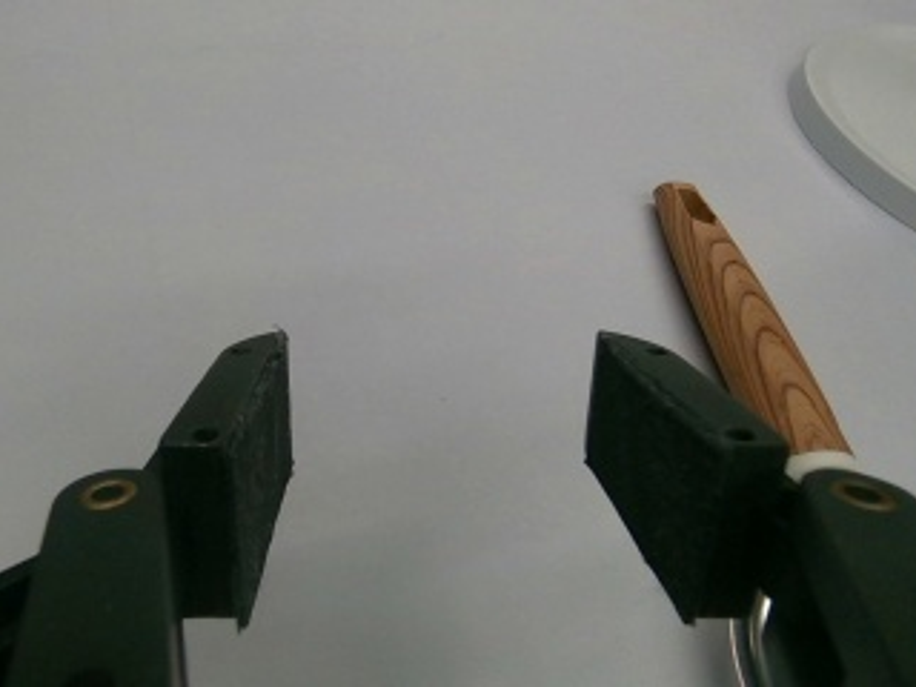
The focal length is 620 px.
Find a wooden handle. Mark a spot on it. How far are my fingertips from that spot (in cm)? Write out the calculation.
Where the fingertips would meet: at (428, 385), depth ≈ 11.4 cm
Wooden handle: at (751, 322), depth ≈ 17.7 cm
Ahead = object depth - fingertip depth = 17.7 - 11.4 = 6.3 cm
Right of the fingertips ≈ 9.8 cm
Down from the fingertips ≈ -1.4 cm
Straight-line distance = √(ahead² + right² + down²) = √(6.3² + 9.8² + (-1.4)²) = 11.7 cm
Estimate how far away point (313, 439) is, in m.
0.162
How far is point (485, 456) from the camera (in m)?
0.163
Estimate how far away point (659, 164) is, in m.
0.255
